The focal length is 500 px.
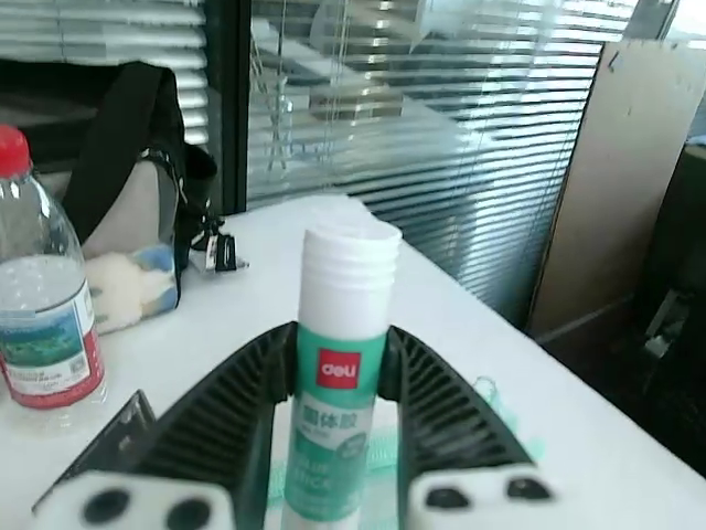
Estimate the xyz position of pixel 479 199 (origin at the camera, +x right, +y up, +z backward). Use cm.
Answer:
(25.6, 11.2, -96.7)

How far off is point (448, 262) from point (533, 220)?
0.232m

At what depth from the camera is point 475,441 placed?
0.090 meters

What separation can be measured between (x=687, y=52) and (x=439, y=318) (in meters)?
0.801

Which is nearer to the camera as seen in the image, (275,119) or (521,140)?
(275,119)

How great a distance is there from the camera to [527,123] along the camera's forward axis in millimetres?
928

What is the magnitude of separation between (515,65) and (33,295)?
787mm

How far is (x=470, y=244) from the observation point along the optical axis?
1021 millimetres

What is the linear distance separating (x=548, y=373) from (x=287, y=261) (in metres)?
0.306

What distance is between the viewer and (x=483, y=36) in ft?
2.525

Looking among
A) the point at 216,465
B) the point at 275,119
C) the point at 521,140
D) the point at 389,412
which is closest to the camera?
the point at 216,465

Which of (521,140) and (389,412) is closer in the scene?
(389,412)

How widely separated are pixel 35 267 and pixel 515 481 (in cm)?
30.6

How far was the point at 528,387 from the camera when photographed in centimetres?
49.2

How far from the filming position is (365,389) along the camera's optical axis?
0.128m

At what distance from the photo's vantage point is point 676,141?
42.20 inches

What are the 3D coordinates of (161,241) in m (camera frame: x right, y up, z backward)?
(-0.162, 0.014, -0.439)

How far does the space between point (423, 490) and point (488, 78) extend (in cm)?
84.2

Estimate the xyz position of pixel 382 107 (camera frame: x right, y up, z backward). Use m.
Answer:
(0.053, 0.222, -0.743)

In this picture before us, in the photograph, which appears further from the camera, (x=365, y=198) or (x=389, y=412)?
(x=365, y=198)

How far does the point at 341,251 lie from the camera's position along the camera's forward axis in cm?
11.5

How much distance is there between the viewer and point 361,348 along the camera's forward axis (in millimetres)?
124

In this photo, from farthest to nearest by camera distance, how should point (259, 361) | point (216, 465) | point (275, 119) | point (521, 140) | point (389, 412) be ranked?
point (521, 140) → point (275, 119) → point (389, 412) → point (259, 361) → point (216, 465)
